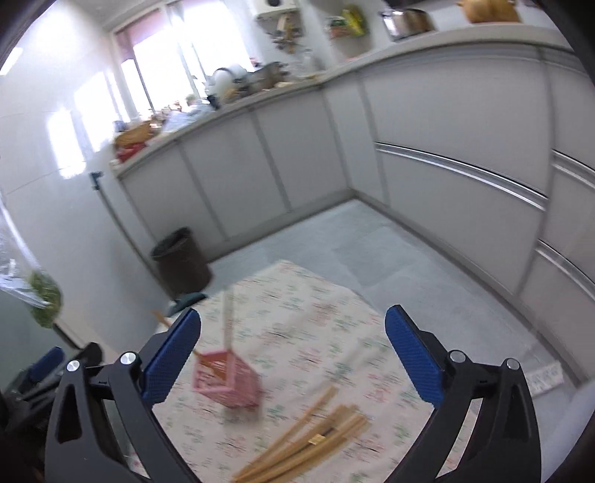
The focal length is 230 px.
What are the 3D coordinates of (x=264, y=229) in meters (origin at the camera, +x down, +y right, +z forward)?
(-0.097, -0.172, 1.369)

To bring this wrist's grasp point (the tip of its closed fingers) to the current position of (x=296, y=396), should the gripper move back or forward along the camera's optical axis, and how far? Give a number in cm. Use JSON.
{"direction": "forward", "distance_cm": 20.1}

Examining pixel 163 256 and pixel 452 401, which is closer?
pixel 452 401

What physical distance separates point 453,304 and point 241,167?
1.154 metres

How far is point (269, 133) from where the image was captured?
110.2cm

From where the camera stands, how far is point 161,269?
3.393 feet

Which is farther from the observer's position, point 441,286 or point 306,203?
point 306,203

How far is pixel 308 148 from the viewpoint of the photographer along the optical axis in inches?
47.13

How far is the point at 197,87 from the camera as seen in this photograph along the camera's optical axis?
1365 mm

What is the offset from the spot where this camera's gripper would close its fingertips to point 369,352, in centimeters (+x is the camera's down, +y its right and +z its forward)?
(14.9, 13.1, 22.5)

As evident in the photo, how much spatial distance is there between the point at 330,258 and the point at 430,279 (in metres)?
0.462

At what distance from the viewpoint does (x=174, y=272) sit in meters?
1.035

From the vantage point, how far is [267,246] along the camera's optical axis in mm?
1303

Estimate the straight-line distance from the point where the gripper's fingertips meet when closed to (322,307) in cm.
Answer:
36.4

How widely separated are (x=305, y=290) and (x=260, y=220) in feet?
2.848

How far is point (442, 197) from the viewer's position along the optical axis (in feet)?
2.112

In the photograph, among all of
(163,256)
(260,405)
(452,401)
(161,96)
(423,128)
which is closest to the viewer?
(452,401)

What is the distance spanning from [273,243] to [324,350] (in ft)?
3.138

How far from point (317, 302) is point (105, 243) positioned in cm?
88.6

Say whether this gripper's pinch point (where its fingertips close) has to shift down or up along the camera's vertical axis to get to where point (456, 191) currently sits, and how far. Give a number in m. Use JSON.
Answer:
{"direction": "up", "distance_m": 0.205}

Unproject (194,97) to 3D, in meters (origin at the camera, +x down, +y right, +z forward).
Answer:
(-1.132, -0.757, 1.356)

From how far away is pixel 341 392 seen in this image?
0.314 meters

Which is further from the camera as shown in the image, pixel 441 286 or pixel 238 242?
pixel 238 242

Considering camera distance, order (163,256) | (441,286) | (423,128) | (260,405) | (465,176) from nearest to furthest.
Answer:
(260,405), (465,176), (423,128), (441,286), (163,256)

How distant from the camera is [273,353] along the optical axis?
1.380 ft

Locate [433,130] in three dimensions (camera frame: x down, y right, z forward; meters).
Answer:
(-0.350, 0.425, 0.536)

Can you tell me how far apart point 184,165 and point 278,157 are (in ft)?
1.675
